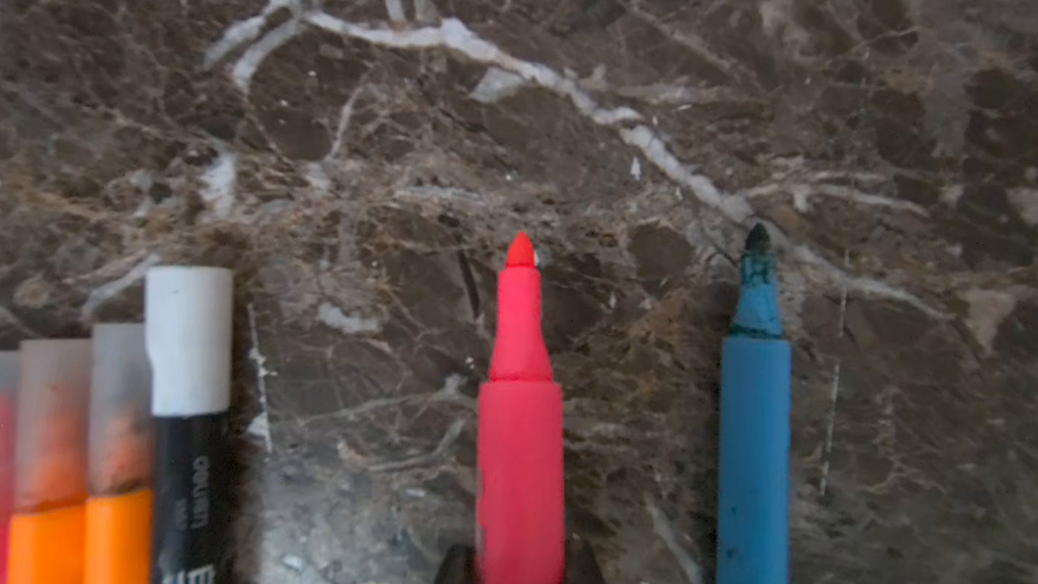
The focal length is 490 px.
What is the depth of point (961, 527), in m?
0.122
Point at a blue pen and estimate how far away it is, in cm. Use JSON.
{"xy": [753, 469], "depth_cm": 11.0}
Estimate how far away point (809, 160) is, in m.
0.128
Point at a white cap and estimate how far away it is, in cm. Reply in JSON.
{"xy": [186, 292], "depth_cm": 11.2}
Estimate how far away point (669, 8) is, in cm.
13.0
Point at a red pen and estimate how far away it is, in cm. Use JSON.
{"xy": [518, 402], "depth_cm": 8.5}
